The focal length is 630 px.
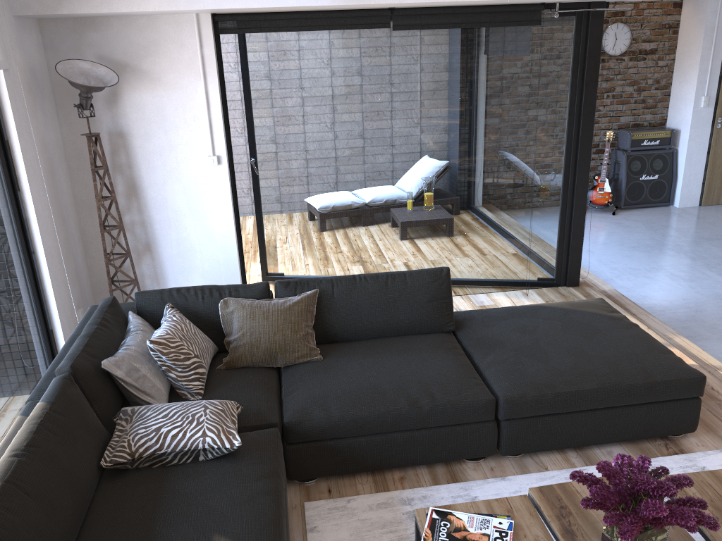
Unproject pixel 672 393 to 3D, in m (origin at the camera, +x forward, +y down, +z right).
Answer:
(2.90, 0.53, 1.45)

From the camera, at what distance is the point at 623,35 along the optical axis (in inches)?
288

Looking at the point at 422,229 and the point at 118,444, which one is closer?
the point at 118,444

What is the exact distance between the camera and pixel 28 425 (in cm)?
211

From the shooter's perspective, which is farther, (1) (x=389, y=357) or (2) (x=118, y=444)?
(1) (x=389, y=357)

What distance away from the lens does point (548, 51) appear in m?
4.36

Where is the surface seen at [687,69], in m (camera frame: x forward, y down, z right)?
(7.34, -2.48, 3.84)

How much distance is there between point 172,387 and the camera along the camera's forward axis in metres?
2.92

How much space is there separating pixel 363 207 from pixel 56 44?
7.75 feet

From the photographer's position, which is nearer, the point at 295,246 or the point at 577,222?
the point at 577,222

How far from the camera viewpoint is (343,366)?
3.04 m

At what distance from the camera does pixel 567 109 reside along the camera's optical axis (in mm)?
4473

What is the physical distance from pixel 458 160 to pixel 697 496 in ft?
10.1

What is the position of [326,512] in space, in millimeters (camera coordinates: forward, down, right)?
(2631, 979, -147)

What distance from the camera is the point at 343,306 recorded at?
329 centimetres

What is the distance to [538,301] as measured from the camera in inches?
184

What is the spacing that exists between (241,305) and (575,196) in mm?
2757

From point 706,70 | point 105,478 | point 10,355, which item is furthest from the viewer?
point 706,70

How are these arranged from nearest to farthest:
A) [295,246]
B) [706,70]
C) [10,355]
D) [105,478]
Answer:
[105,478]
[10,355]
[295,246]
[706,70]

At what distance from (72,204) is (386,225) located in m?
2.27

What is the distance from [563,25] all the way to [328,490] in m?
3.44

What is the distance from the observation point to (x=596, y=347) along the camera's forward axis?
3127 mm

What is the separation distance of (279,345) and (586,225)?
5142 millimetres
